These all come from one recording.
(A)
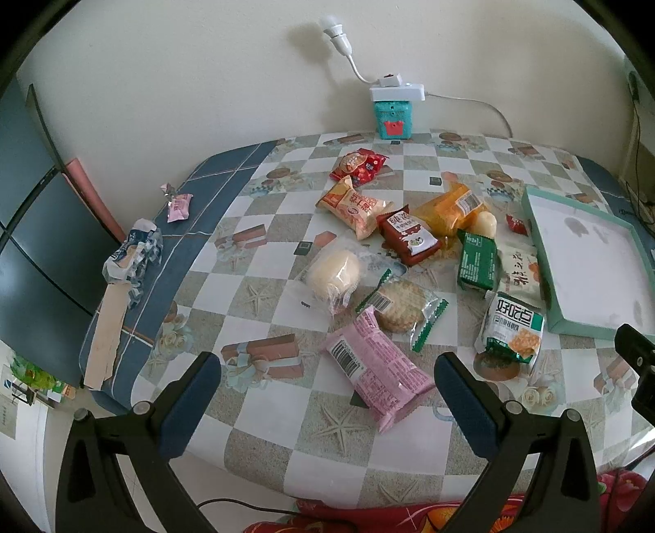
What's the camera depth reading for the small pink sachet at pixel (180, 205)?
0.455 metres
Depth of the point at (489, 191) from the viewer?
0.327 metres
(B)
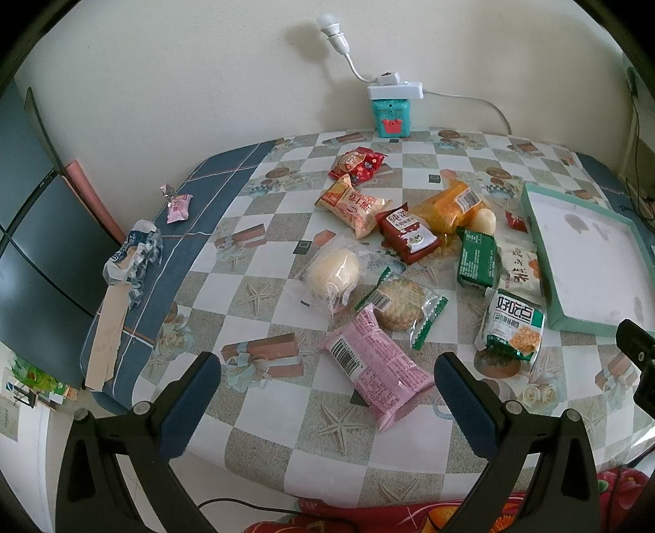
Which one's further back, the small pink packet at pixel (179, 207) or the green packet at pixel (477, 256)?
The small pink packet
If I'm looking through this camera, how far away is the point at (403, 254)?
0.273 metres
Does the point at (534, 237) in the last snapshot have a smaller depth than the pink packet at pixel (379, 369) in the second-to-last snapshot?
No
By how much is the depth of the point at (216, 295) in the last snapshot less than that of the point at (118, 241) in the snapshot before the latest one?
0.793 metres
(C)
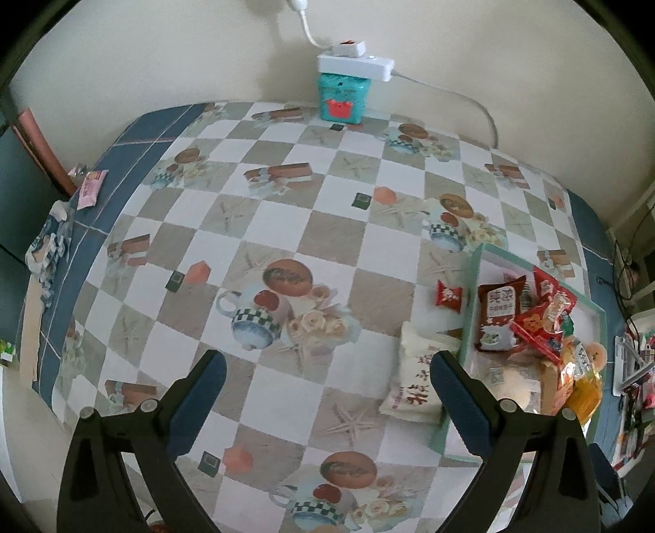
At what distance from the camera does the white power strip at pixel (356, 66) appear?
0.268 metres
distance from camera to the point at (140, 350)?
0.220 metres
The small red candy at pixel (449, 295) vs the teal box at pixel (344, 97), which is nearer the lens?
The small red candy
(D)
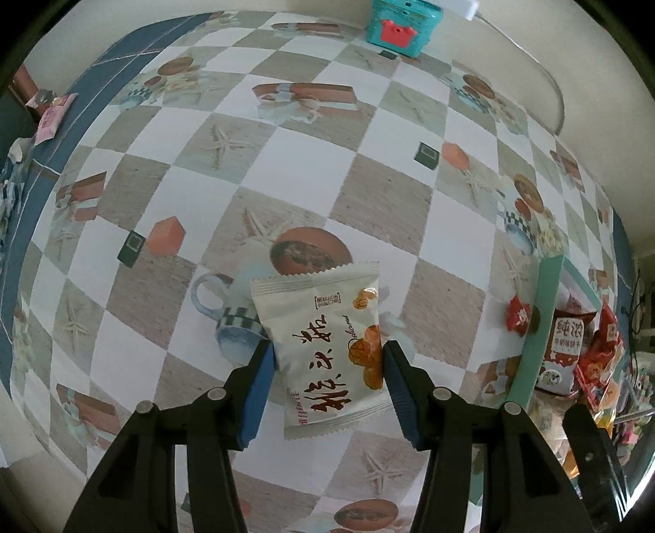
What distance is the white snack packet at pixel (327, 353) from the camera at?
0.116 metres
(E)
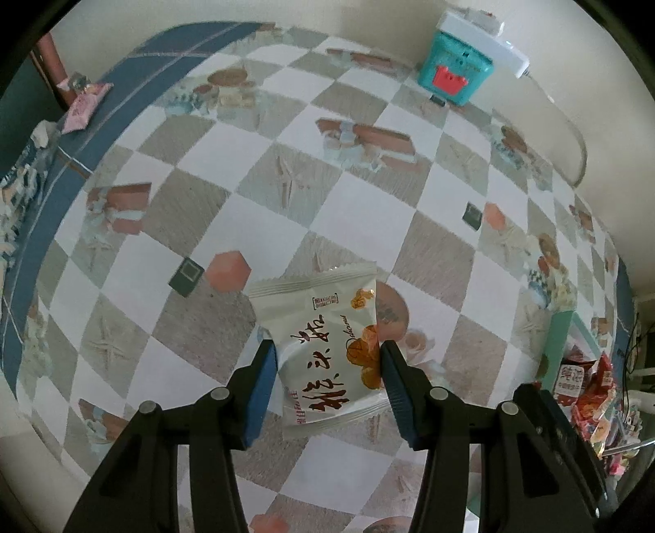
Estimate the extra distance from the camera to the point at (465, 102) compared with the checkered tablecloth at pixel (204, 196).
0.064 metres
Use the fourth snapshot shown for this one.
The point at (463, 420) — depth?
0.060 metres
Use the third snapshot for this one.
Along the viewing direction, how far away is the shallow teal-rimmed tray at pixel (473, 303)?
0.216 metres
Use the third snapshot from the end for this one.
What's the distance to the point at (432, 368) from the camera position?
0.105 metres
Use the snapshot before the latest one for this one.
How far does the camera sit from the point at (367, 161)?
0.172 metres
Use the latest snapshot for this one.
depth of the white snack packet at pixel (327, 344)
0.117 metres
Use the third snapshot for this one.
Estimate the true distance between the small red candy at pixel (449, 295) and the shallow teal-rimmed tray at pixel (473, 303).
0.027 metres
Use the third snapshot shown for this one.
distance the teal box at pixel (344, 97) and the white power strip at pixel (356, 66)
0.058 metres
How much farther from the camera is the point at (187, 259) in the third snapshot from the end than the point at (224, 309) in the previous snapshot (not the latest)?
0.120 metres
